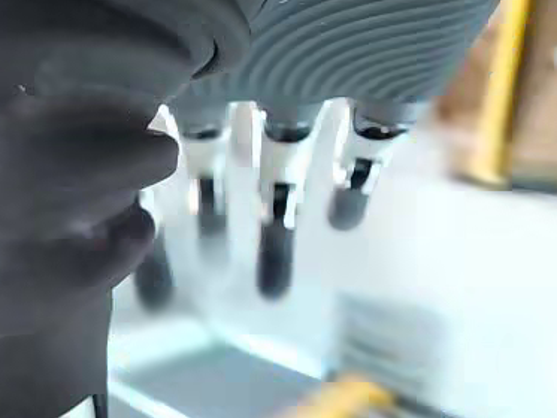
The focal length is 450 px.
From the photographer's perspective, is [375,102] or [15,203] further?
[375,102]

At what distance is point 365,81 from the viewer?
104mm

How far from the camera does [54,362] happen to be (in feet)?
0.229

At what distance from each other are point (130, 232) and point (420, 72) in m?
0.069

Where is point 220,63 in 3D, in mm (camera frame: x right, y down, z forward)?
(-9, -22, 74)

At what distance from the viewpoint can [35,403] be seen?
70 mm

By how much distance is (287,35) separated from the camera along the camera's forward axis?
0.089 metres

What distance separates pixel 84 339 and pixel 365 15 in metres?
0.074

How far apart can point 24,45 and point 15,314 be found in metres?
0.035

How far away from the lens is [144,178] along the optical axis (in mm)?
66

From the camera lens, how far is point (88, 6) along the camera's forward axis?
0.049 metres

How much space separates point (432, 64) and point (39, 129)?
7.8 cm

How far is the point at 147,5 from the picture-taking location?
0.176 ft

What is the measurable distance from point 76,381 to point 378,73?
85mm

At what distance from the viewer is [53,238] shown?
0.199ft

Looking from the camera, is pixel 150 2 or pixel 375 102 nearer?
pixel 150 2

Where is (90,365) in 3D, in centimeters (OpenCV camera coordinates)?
(-3.4, 2.8, 7.6)

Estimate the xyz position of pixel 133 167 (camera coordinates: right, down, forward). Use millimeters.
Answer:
(-21, -6, 64)

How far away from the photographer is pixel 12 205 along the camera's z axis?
5.3cm
